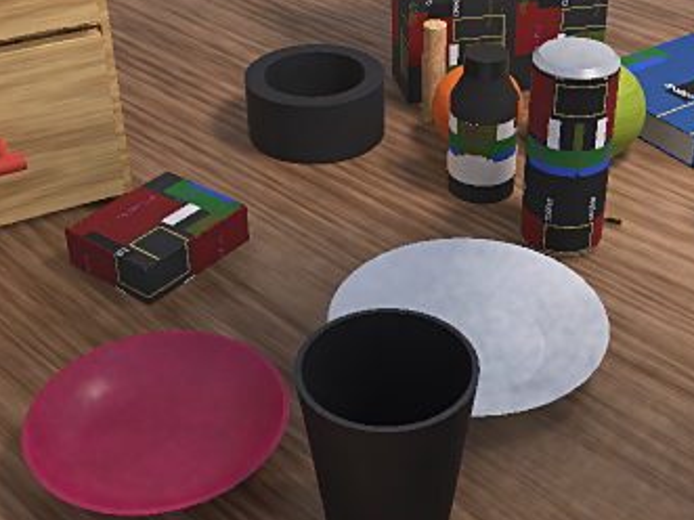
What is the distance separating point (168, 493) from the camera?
22.35 inches

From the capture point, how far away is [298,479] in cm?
57.8

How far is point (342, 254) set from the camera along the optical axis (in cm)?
73.4

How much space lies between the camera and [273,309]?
27.16 inches

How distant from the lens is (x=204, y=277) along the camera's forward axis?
71.8cm

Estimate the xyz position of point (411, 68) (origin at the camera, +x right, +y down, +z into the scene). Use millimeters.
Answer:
(51, -150, 881)

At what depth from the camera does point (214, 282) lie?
2.342 ft

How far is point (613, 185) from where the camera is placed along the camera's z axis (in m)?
0.794

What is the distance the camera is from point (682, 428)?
0.597 metres

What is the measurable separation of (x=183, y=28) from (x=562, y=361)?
1.806 ft

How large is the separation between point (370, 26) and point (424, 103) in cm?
18.6

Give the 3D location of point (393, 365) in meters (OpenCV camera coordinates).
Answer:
(0.022, 0.049, 0.538)

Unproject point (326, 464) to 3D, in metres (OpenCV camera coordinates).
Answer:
(-0.009, 0.087, 0.494)

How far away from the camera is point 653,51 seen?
0.913 meters
